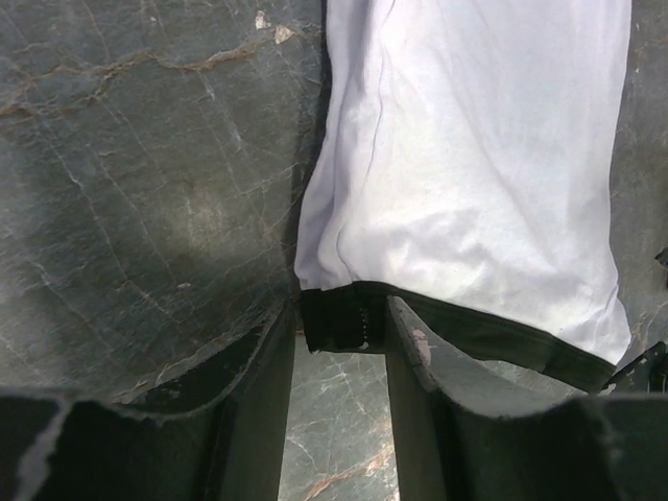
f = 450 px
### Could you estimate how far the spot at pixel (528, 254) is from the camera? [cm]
about 20.4 centimeters

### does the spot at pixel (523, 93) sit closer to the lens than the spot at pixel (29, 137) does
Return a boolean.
false

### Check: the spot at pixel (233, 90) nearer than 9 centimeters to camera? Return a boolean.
false

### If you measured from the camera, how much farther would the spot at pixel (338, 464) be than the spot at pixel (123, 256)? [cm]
about 5.1 centimeters

